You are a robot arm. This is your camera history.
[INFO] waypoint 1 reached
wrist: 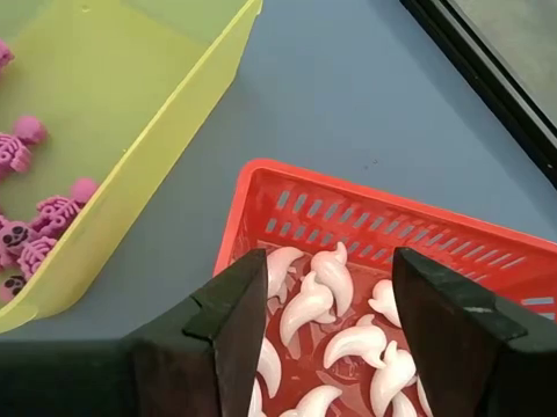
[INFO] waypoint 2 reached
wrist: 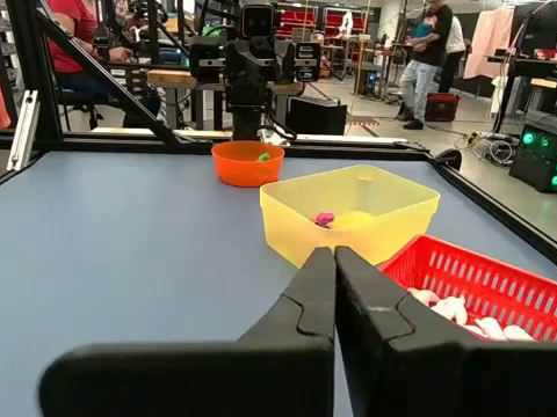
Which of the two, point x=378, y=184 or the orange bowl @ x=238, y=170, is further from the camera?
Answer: orange bowl @ x=238, y=170
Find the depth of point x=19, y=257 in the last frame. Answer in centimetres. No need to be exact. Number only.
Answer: 39
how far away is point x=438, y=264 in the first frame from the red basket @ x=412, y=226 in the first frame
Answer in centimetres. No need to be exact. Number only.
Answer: 7
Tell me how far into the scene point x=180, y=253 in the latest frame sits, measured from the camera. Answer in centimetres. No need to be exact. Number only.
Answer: 41
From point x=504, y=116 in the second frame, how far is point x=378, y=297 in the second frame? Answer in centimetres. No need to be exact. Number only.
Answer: 472
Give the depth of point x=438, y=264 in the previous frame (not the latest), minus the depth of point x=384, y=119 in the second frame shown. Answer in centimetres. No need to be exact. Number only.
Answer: -454
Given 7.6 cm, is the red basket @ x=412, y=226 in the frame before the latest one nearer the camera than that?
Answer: no
